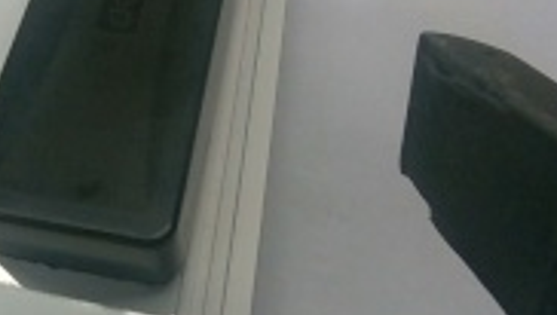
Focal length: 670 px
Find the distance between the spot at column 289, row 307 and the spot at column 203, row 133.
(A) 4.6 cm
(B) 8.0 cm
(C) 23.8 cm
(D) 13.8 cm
(A) 4.6 cm
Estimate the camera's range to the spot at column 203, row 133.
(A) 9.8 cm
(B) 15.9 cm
(B) 15.9 cm
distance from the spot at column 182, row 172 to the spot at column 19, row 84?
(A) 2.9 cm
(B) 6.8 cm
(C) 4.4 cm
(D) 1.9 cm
(C) 4.4 cm
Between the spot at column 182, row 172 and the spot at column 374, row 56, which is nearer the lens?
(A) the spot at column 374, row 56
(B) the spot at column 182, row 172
(B) the spot at column 182, row 172
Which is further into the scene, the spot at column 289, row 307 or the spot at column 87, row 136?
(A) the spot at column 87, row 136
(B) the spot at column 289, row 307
(B) the spot at column 289, row 307
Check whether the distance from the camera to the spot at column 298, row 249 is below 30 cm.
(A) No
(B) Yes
(B) Yes
